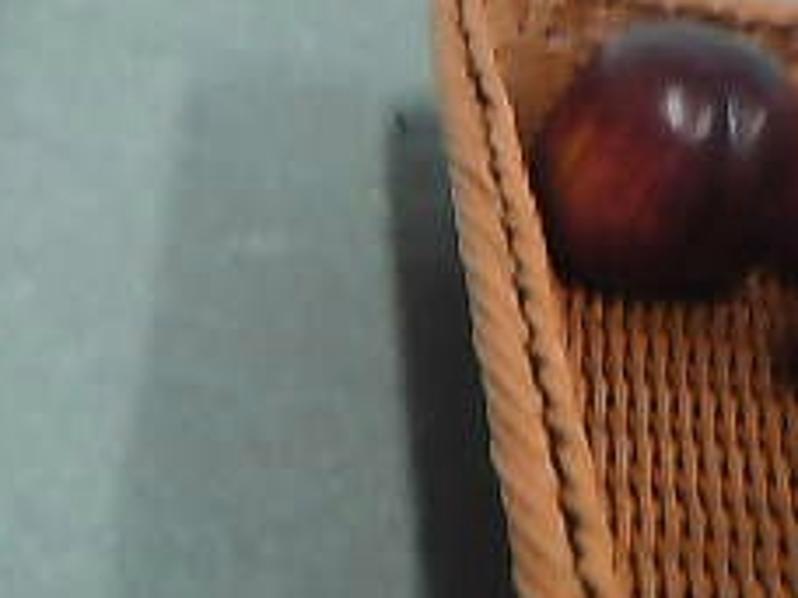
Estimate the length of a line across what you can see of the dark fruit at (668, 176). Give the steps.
Physical size ≈ 6.6 cm
Opposite edges: (668, 19), (668, 292)
Size in pixels = 292 − 19 = 273 px
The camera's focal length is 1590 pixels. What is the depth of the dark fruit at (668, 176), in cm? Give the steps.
Distance = focal length × physical size / size in pixels = 1590 × 6.6 / 273 = 38.4 cm
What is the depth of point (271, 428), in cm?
33.4
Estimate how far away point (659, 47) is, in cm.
37.7
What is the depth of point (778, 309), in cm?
40.1
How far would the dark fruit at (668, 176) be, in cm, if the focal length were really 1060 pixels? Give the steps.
Distance = focal length × physical size / size in pixels = 1060 × 6.6 / 273 = 25.6 cm
